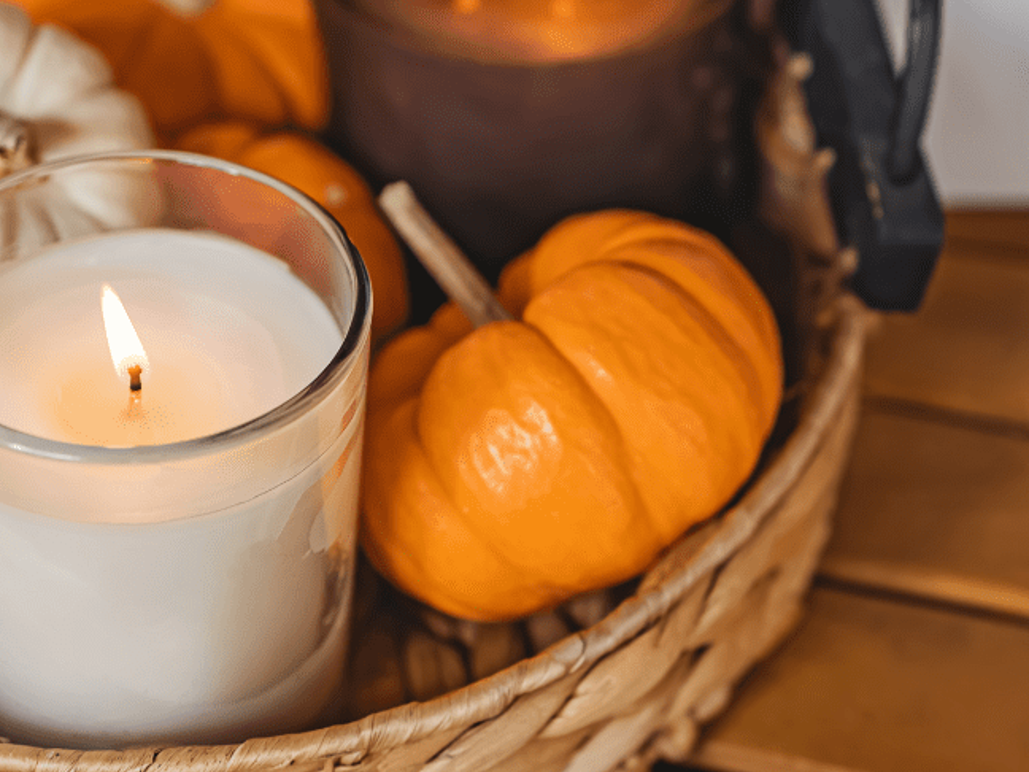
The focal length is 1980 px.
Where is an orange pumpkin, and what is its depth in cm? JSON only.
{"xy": [570, 416], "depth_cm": 35.6}
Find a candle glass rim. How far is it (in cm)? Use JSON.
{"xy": [137, 451], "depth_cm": 29.5}
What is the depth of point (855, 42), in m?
0.423
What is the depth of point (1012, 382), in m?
0.479
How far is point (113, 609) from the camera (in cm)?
32.0
